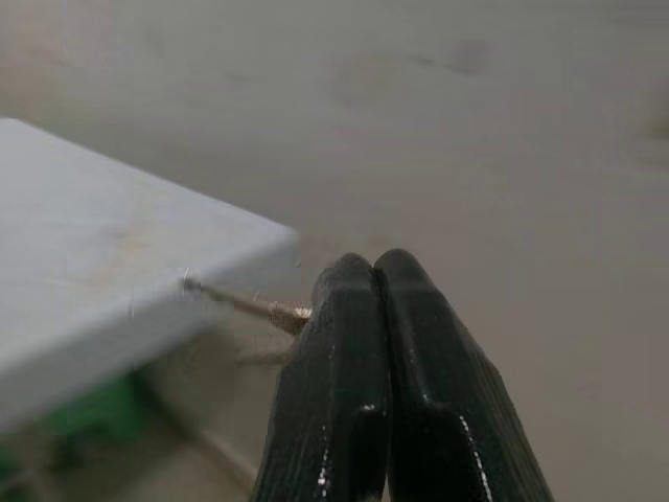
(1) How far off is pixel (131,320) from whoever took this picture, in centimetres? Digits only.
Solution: 27.1
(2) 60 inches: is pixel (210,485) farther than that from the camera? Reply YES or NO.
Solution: NO
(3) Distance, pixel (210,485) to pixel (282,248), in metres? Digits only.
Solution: 0.788
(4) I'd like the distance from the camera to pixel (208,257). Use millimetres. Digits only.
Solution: 348
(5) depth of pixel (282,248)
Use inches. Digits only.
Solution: 14.7
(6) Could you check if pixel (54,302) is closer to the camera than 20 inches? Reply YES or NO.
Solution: YES
